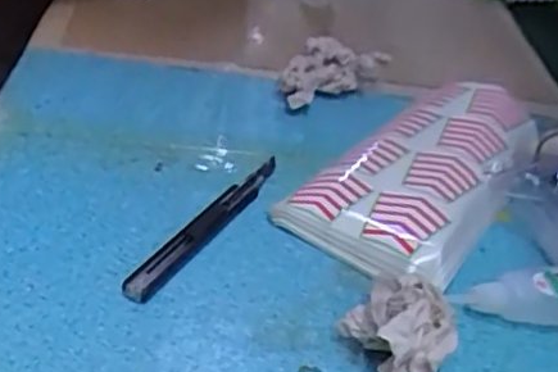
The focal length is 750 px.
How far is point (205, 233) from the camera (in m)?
0.430
